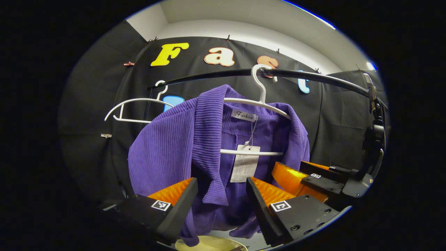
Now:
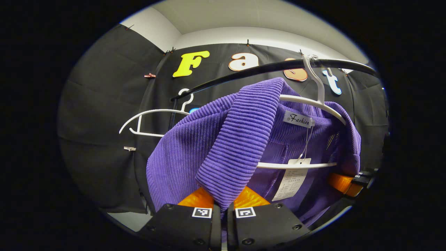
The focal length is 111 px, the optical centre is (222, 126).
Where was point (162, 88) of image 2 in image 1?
[139, 76]
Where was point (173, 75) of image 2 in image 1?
[151, 64]
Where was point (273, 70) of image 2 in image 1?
[230, 75]
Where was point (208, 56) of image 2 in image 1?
[187, 48]
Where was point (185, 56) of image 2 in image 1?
[165, 47]
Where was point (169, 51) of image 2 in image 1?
[151, 40]
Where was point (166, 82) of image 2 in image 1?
[144, 70]
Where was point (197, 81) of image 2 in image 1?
[173, 71]
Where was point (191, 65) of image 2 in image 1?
[170, 56]
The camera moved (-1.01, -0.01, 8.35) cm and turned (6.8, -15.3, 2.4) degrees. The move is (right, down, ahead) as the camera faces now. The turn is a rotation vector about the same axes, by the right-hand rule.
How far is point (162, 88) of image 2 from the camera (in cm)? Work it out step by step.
Match in image 1: (139, 76)
Lens distortion: too large to triangulate
Depth ≈ 81.6 cm
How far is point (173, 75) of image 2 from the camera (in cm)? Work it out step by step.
Match in image 1: (151, 64)
Lens distortion: too large to triangulate
Depth ≈ 80.0 cm
